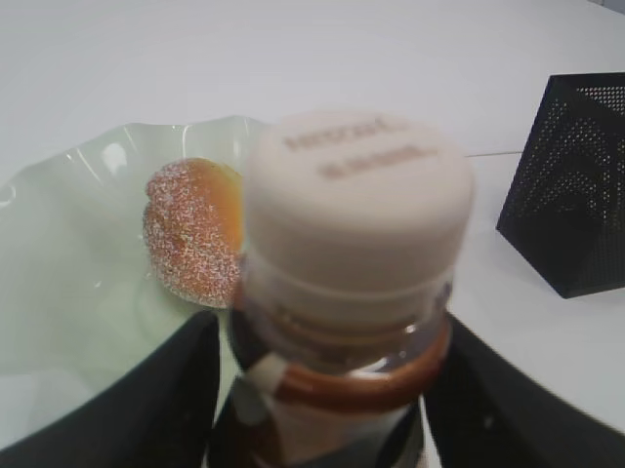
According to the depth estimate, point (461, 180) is 37.6 cm from the camera.
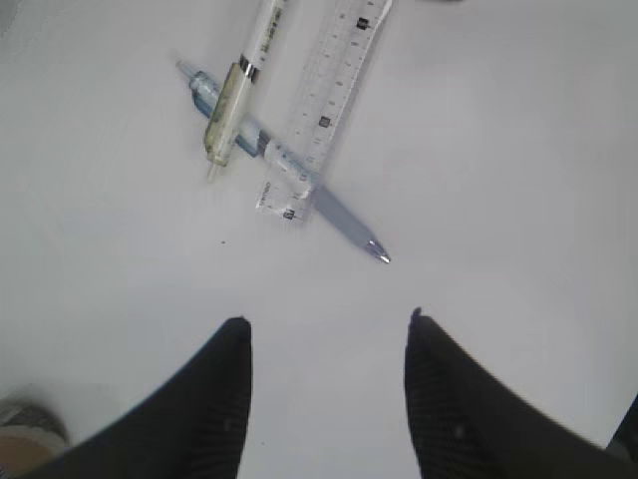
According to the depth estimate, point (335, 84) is 24.8 cm from the camera.
